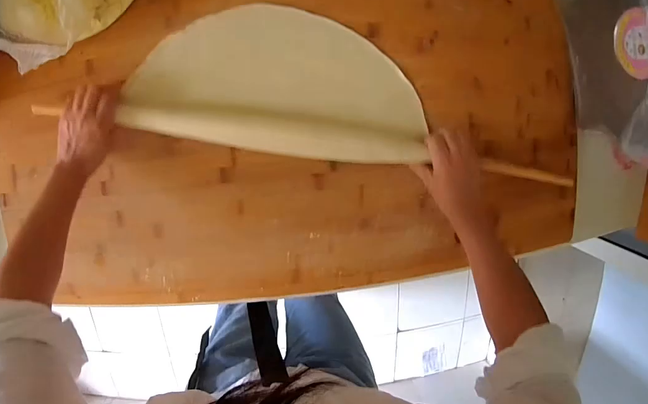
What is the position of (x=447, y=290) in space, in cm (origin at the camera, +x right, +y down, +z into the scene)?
(48.9, 34.3, 141.2)

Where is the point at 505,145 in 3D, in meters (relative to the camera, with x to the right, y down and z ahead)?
(0.287, -0.082, 0.544)

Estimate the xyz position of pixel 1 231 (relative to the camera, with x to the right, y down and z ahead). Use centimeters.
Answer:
(-52.5, 5.8, 46.1)

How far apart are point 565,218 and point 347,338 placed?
0.450m

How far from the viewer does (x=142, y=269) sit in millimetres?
500

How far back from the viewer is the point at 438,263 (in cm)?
57.5

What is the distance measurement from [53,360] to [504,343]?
18.50 inches

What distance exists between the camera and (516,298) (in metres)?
0.407

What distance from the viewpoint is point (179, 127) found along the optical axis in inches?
17.15

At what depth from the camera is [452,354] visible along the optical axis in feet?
4.898

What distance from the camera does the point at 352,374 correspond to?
53.0 centimetres

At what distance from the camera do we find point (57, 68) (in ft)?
1.383

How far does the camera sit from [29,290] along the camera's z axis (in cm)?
28.8

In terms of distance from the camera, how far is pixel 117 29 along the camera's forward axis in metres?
0.428
